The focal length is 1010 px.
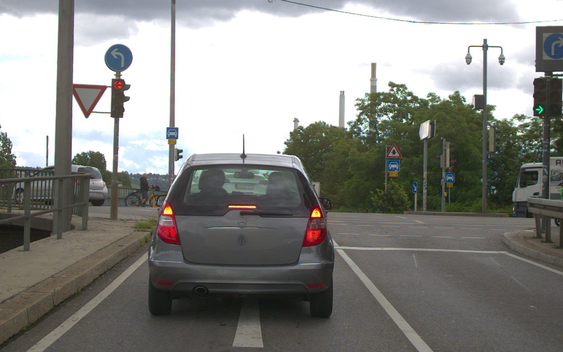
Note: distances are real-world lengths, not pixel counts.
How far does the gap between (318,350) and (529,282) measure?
18.1 ft

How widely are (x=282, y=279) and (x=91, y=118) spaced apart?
13.7m

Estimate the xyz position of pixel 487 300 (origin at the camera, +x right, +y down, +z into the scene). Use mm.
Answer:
(2327, 1401, 11453)

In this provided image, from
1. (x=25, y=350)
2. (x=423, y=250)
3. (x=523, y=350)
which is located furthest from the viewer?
(x=423, y=250)

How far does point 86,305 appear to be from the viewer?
1028cm

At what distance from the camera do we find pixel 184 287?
29.7 feet

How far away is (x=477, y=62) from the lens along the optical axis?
120ft

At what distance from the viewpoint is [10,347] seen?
304 inches

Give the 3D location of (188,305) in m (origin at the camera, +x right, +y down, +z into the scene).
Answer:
(-0.87, 1.19, 9.42)

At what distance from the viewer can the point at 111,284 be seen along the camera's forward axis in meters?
12.0

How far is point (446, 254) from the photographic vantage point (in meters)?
17.7

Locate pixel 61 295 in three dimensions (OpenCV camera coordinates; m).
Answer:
(-2.12, 1.14, 9.73)

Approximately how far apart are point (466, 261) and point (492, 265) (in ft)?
1.95

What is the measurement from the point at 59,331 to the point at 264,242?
1958mm

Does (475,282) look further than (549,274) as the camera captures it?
No

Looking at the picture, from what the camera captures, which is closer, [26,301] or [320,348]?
[320,348]

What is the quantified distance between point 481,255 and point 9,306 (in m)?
10.8

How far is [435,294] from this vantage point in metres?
11.9

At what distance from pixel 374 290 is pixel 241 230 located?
11.6 ft

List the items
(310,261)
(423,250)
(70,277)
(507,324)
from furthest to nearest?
(423,250) → (70,277) → (507,324) → (310,261)

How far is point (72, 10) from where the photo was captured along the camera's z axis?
18633 millimetres

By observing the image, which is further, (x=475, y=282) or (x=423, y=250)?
(x=423, y=250)

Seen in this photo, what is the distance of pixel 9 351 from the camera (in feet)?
25.1
